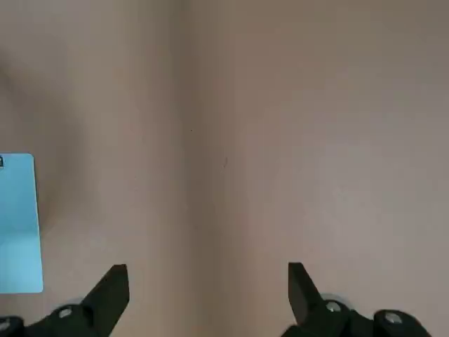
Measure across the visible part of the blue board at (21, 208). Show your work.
True size ≈ 30.1 cm
Edges: (21, 154), (21, 292)
Size in pixels = 292 - 154 = 138 px
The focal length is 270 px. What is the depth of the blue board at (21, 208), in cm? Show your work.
Distance = focal length · true size / size in pixels = 270 · 30.1 / 138 = 58.9 cm
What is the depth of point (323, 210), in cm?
58.5
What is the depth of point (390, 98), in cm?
56.5
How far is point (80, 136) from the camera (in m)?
0.563
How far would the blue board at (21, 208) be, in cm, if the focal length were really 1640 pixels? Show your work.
Distance = focal length · true size / size in pixels = 1640 · 30.1 / 138 = 357.7 cm
